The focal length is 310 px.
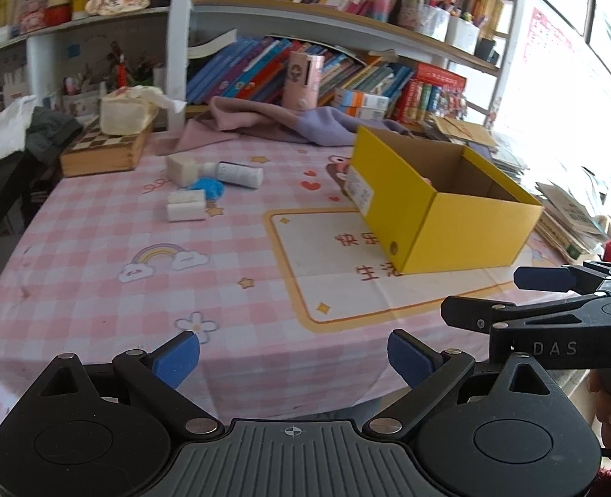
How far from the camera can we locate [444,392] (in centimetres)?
7.0

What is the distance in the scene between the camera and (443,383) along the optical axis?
2.92 inches

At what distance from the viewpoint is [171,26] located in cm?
50.8

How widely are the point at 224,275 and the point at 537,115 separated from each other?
5.923ft

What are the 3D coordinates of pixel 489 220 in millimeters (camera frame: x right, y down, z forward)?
(238, -38, 356)

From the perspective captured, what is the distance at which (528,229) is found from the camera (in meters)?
0.400

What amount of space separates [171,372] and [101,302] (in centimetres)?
23.0

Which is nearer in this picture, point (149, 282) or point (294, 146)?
point (149, 282)

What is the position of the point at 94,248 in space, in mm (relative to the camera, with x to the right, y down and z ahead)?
(-260, -1, 326)

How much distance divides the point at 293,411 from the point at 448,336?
0.216m

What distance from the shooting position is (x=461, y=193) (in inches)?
22.00

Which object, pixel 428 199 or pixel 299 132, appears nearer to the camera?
pixel 428 199

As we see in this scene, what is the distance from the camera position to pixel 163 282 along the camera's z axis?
1.010 feet

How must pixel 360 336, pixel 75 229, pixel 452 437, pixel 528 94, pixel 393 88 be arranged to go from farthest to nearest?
pixel 528 94
pixel 393 88
pixel 75 229
pixel 360 336
pixel 452 437

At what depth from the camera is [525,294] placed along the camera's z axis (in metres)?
0.397

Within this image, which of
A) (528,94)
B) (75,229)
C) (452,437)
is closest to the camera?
(452,437)

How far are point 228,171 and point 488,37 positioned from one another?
95.5 centimetres

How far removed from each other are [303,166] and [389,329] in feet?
1.247

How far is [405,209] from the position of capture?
1.190 feet

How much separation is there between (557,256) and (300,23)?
921 millimetres

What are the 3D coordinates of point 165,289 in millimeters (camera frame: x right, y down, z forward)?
(-145, 42, 302)

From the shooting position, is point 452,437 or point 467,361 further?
point 467,361
